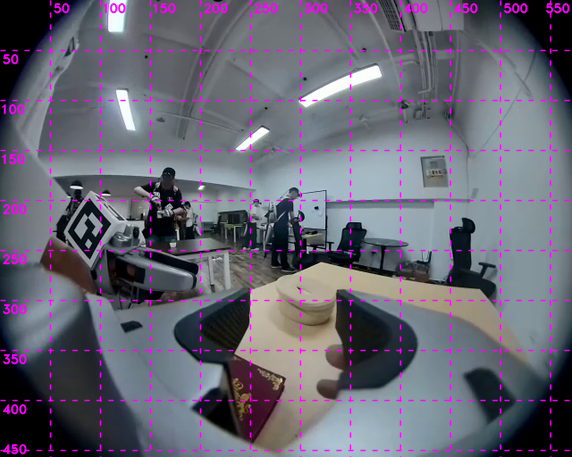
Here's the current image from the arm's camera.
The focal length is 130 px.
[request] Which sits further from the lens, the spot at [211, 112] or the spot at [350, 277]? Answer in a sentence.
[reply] Between the spot at [350, 277] and the spot at [211, 112], the more distant from the lens is the spot at [211, 112].
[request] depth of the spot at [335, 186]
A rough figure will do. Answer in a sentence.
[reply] Measured from the camera, the spot at [335, 186] is 9 feet away.
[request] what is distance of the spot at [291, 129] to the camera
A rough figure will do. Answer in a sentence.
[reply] The camera is separated from the spot at [291, 129] by 9 feet.
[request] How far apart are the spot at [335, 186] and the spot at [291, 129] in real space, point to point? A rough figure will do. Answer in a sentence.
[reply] The estimated distance from the spot at [291, 129] to the spot at [335, 186] is 6 feet.
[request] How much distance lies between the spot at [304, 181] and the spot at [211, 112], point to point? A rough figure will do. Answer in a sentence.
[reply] In the real scene, the spot at [304, 181] and the spot at [211, 112] are separated by 9 feet, point to point.
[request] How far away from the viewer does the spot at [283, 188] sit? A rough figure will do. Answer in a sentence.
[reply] In this image, the depth of the spot at [283, 188] is roughly 13 feet.
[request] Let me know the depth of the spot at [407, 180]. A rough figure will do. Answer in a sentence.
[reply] The spot at [407, 180] is at a depth of 6 feet.
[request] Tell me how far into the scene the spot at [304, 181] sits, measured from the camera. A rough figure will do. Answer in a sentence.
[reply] From where the picture was taken, the spot at [304, 181] is about 11 feet away.
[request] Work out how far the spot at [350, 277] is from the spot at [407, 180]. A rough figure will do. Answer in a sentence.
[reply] The Euclidean distance from the spot at [350, 277] to the spot at [407, 180] measures 8 feet.
